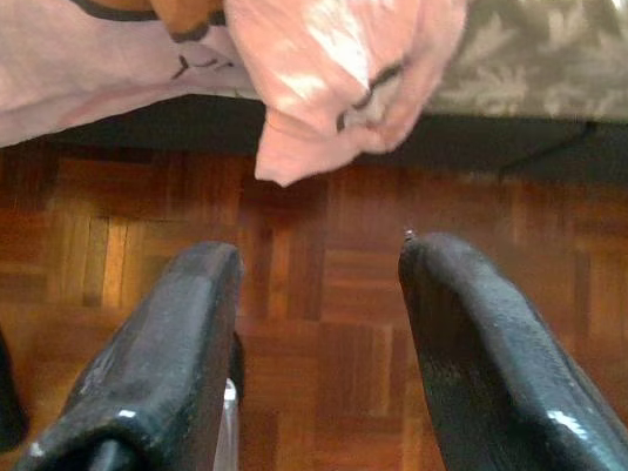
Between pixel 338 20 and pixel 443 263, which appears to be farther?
pixel 338 20

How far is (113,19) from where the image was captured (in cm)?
32.0

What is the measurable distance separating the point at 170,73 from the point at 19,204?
1.358ft

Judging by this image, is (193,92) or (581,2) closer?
(581,2)

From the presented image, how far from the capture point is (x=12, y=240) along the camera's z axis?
0.649 metres

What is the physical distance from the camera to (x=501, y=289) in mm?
70

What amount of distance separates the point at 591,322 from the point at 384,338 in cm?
35.5

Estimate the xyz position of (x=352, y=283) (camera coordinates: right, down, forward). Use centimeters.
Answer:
(5.7, 7.2, 71.5)

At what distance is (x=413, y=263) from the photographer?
0.318ft

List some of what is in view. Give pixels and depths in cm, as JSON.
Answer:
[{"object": "brown parquet floor", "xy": [312, 308], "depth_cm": 70.5}]

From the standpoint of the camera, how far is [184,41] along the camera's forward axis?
33.9 centimetres

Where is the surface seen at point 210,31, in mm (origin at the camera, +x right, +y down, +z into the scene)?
(-76, -149, 335)

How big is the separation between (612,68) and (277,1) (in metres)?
0.302

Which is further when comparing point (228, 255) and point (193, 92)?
point (193, 92)

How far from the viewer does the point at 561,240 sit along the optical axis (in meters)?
0.783

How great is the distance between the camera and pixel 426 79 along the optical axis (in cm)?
37.3

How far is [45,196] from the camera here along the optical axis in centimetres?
65.9

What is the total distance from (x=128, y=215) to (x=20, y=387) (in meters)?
0.280
